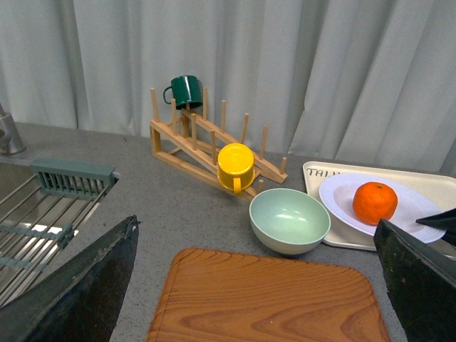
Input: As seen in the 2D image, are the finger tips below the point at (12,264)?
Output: no
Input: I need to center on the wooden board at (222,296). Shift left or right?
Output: left
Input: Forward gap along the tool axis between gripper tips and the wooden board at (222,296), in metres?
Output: 0.179 metres
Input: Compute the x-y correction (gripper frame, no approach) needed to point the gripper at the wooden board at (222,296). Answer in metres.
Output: left 0.017 metres; down 0.277 metres
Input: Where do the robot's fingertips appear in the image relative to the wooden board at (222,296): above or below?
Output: above
